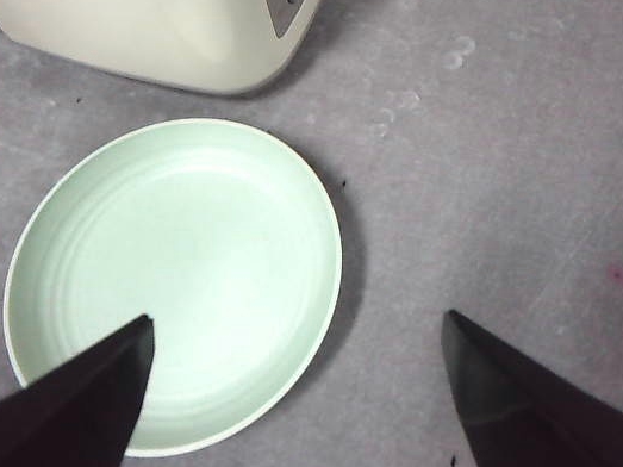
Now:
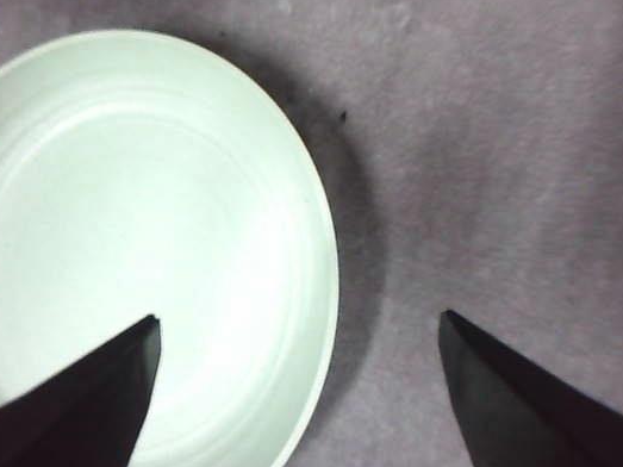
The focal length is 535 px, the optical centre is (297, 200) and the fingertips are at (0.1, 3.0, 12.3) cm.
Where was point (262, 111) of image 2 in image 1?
[299, 169]
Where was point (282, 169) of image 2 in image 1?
[306, 208]
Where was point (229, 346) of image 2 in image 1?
[258, 320]
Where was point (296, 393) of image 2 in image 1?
[301, 348]
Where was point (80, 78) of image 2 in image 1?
[174, 147]
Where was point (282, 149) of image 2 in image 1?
[308, 194]
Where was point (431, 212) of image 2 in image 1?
[397, 241]
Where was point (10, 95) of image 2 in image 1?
[125, 153]
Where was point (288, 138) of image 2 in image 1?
[314, 187]
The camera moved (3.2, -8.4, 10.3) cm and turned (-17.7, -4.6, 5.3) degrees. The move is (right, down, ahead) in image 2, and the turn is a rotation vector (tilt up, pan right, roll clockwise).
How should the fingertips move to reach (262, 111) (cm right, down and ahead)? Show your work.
In image 1: (299, 169)
Lens distortion: small
Without the rotation = (299, 169) rotated by (17.7, 4.6, -5.3) degrees = (333, -8)
Parallax in y = -8 - 111 = -119 px
Pixels from centre = -8 - 200 = -208 px
Depth = (focal length × move down - pixels from centre × move ahead) / parallax = (535 × (-8.4) - (-208) × 10.3) / (-119) = (-4494 - (-2142.4)) / (-119) = -2351.6 / (-119) = 19.8 cm
Right of the camera = (x - centre x) × depth / focal length = (262 - 297) × 19.8 / 535 = -1.3 cm
Down from the camera = (y - centre y) × depth / focal length = (111 - 200) × 19.8 / 535 = -3.3 cm
Offset = (right, down, depth) - fingertips = (-1.3, -3.3, 19.8) - (0.1, 3.0, 12.3) = (-1.4, -6.3, 7.5) cm
Would closing now pinch that exact spot? no
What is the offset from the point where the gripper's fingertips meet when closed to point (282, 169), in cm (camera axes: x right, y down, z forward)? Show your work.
In image 1: (306, 208)
Lens distortion: small
Without the rotation = (306, 208) rotated by (17.7, 4.6, -5.3) degrees = (344, 35)
Parallax in y = 35 - 169 = -134 px
Pixels from centre = 35 - 200 = -165 px
Depth = (focal length × move down - pixels from centre × move ahead) / parallax = (535 × (-8.4) - (-165) × 10.3) / (-134) = (-4494 - (-1699.5)) / (-134) = -2794.5 / (-134) = 20.9 cm
Right of the camera = (x - centre x) × depth / focal length = (282 - 297) × 20.9 / 535 = -0.6 cm
Down from the camera = (y - centre y) × depth / focal length = (169 - 200) × 20.9 / 535 = -1.2 cm
Offset = (right, down, depth) - fingertips = (-0.6, -1.2, 20.9) - (0.1, 3.0, 12.3) = (-0.7, -4.2, 8.6) cm
Would closing now pinch that exact spot? no
